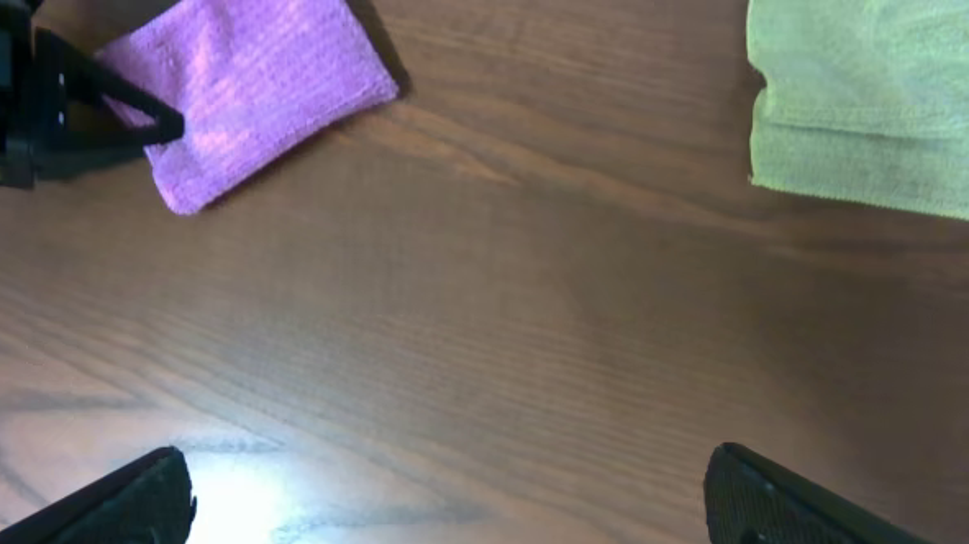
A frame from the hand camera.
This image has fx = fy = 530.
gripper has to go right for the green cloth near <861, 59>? Yes.
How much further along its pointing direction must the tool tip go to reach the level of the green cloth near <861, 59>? About 24.8 centimetres.
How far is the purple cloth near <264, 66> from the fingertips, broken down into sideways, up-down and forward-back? Left by 10.3 centimetres, up by 6.3 centimetres, forward by 26.0 centimetres.
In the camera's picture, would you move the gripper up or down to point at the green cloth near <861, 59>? Up.
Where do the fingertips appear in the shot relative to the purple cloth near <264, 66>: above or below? Below.
